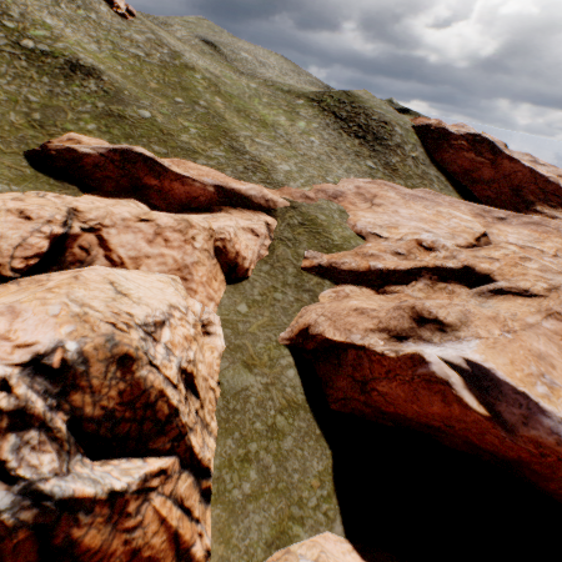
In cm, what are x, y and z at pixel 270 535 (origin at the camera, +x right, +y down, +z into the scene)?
(-43, 961, 1643)

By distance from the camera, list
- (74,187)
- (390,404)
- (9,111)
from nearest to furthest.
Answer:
(390,404) → (74,187) → (9,111)

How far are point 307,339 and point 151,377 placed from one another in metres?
10.4

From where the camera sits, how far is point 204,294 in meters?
22.8

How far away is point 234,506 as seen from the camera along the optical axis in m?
16.7

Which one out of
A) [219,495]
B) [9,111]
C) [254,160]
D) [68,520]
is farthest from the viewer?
[254,160]

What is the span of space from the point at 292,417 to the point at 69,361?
11291 millimetres

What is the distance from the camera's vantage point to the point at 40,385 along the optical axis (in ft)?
39.0

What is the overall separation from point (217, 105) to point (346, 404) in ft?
117

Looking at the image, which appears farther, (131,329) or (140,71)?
(140,71)

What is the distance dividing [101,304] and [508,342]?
18.7m

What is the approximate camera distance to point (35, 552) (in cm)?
1052

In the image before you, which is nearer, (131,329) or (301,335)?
(131,329)

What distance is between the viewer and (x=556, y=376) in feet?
64.5

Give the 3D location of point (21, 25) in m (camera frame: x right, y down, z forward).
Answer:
(-25.23, -24.87, 35.78)

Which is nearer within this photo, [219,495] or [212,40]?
[219,495]

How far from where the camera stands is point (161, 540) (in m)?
13.5

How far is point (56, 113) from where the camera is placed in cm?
3091

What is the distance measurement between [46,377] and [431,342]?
1677 cm

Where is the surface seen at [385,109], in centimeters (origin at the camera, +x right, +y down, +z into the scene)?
(1605, -2658, 5951)

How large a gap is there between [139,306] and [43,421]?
497 centimetres

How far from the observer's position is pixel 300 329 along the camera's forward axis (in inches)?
922

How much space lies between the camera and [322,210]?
1349 inches
